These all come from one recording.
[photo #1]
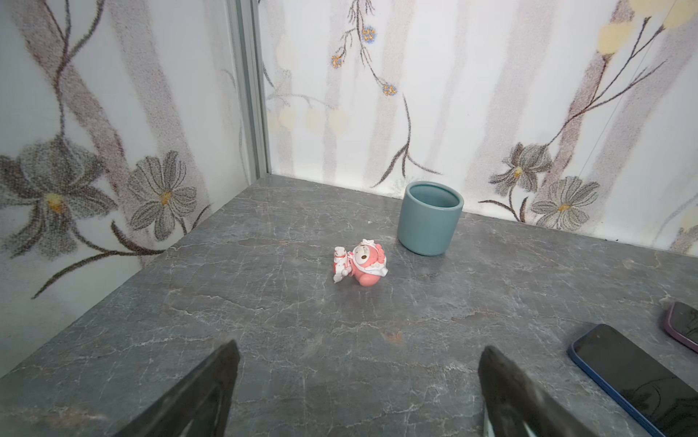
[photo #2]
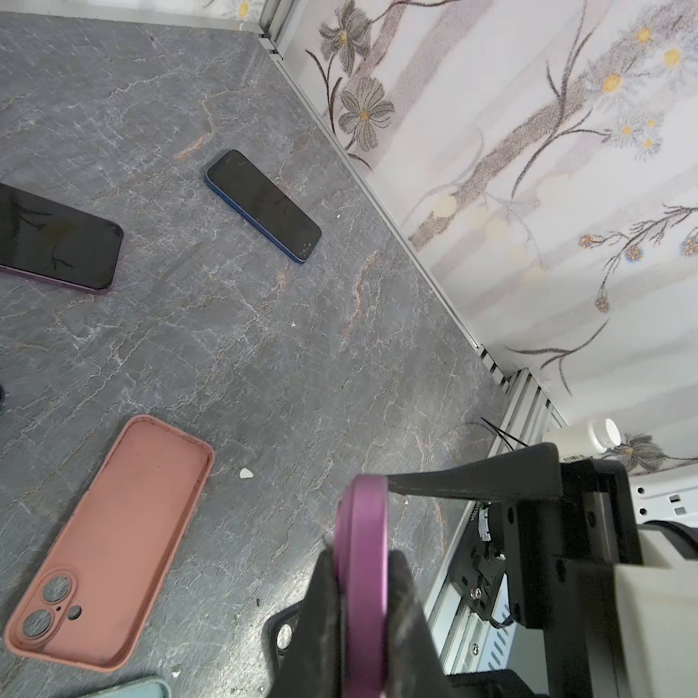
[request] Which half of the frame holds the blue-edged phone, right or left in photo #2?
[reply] Left.
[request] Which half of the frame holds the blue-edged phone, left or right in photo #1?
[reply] Right.
